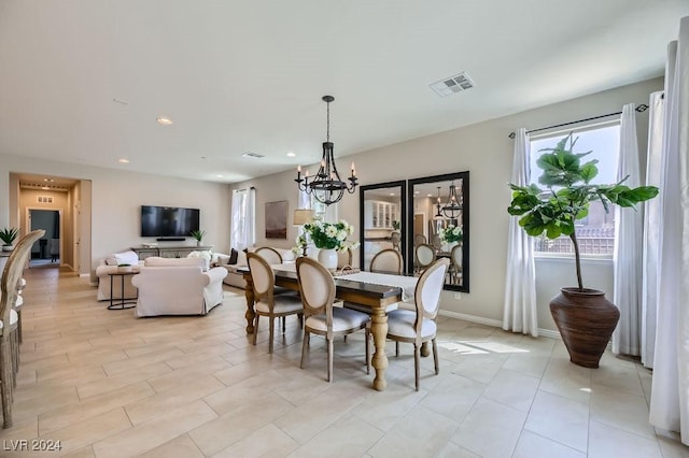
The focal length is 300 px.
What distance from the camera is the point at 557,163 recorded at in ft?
9.57

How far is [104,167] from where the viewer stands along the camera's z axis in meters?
7.26

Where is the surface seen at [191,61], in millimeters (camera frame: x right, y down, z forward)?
(-1386, -1512, 2695)

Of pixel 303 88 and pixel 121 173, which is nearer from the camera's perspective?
pixel 303 88

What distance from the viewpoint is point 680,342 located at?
1.76 m

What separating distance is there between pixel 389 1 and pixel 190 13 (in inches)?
54.8

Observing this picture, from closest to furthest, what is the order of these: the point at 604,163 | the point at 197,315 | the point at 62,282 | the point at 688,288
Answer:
the point at 688,288 → the point at 604,163 → the point at 197,315 → the point at 62,282

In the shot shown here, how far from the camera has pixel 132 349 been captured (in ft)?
10.3

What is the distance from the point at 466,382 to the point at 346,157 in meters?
4.51

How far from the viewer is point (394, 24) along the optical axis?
221 cm

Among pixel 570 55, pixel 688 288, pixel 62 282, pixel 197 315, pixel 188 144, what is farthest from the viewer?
pixel 62 282

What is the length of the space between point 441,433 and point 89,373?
2.93 metres

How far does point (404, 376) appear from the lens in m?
2.62

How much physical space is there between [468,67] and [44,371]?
469cm

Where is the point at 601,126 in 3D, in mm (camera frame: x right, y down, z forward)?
(2834, -1135, 3293)

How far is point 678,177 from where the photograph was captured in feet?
6.04

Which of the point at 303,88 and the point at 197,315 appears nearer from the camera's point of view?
the point at 303,88

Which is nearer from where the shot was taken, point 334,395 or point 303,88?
point 334,395

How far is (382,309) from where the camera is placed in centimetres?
242

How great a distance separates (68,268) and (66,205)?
256 centimetres

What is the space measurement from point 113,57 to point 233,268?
4.87m

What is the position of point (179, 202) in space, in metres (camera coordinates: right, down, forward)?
(-4.79, -0.76, 8.64)

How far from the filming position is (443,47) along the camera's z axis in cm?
249
